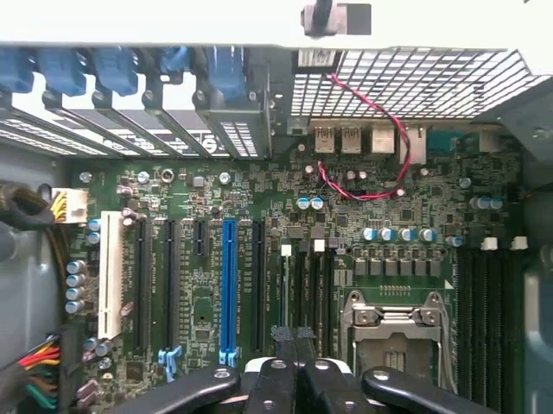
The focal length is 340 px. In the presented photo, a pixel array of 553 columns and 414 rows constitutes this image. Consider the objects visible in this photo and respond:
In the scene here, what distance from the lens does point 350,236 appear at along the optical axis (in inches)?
9.51

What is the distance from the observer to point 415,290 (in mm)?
240

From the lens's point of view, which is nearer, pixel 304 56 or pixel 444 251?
pixel 304 56

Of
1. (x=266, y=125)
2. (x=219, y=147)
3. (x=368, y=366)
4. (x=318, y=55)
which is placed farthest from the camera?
(x=368, y=366)

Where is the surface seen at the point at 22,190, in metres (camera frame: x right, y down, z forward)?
(-0.147, -0.012, 0.195)

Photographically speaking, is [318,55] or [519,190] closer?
[318,55]

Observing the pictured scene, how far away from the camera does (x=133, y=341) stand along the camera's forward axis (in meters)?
0.236

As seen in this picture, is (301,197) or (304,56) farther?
(301,197)

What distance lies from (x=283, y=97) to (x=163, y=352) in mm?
182

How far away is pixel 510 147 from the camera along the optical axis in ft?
0.797

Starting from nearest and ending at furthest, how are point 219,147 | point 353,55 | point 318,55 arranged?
point 318,55
point 353,55
point 219,147

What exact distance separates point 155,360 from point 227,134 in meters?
0.172

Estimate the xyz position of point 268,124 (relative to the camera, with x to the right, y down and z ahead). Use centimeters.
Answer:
(-0.4, -4.1, 16.3)

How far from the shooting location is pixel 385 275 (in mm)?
237

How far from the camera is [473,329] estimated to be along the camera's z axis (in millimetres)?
237

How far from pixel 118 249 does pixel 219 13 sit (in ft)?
0.623

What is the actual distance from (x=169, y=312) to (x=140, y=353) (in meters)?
0.040

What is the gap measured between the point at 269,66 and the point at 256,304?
0.521ft

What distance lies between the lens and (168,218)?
0.243m

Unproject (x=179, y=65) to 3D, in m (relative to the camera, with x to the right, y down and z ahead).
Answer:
(-0.036, -0.055, 0.127)

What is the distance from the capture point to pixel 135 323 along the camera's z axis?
0.761ft

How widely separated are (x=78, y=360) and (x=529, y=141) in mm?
313

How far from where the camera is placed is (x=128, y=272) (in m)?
0.242
